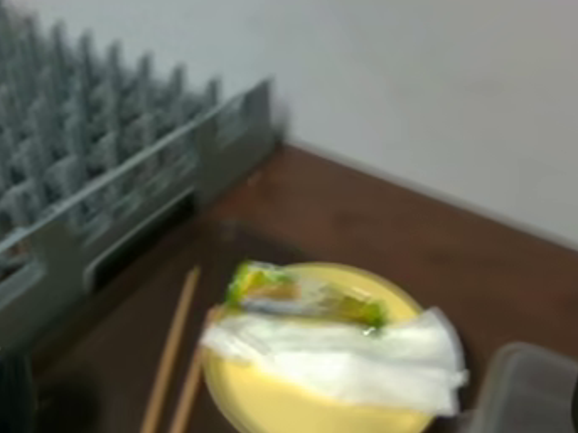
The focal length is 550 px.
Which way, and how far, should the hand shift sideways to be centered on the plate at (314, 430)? Close to 1.1cm to the right.
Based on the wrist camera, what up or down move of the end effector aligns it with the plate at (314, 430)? Moving 24.4cm down aligns it.
